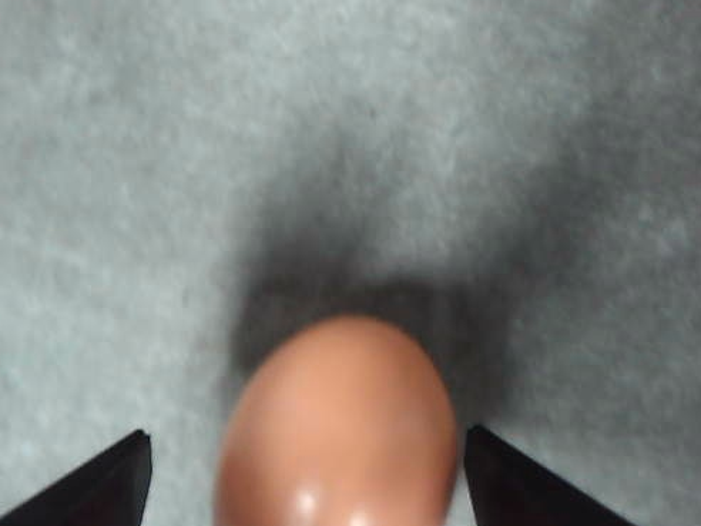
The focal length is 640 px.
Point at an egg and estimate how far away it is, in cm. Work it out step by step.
Position in the image: (339, 463)
Endpoints: (217, 477), (455, 477)
Apparent size = 455 - 217 = 238 px
True size ~ 4.2 cm
Depth = focal length * true size / apparent size = 640 * 4.2 / 238 = 11.3 cm
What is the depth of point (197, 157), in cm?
14.3
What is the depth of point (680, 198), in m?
0.125
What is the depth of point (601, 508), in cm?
8.8
